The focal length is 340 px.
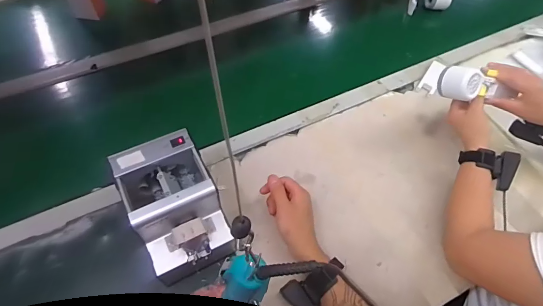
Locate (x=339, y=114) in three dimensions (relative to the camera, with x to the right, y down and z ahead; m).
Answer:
(0.146, -0.082, 0.738)

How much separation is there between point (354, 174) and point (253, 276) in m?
0.400

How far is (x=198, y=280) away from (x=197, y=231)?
0.339 ft

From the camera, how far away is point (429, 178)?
66.5 cm

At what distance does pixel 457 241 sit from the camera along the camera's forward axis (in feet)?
1.869

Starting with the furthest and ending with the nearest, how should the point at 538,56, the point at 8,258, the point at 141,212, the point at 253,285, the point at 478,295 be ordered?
the point at 538,56 → the point at 478,295 → the point at 8,258 → the point at 141,212 → the point at 253,285

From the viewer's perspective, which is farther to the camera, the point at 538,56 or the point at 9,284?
the point at 538,56

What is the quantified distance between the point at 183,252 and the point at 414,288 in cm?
37.3

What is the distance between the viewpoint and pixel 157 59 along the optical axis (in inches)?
39.78

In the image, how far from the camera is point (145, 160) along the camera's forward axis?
0.499 metres

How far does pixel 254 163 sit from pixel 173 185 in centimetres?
18.6

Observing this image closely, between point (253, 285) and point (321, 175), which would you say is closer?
point (253, 285)

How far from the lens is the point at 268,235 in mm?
606

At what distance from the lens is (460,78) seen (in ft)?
1.934

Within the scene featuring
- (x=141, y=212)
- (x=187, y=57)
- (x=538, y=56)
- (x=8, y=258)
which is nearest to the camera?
(x=141, y=212)

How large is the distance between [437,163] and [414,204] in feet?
0.351

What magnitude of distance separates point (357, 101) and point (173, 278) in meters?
0.517

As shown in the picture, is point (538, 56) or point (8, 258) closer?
point (8, 258)

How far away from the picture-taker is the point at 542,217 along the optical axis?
62.4 centimetres

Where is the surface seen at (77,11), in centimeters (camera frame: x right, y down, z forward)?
(-45.7, -33.3, 81.1)

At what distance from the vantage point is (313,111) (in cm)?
74.4

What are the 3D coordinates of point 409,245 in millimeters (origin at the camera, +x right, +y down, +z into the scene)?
(241, 162, 599)

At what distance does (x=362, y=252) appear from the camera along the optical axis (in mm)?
595
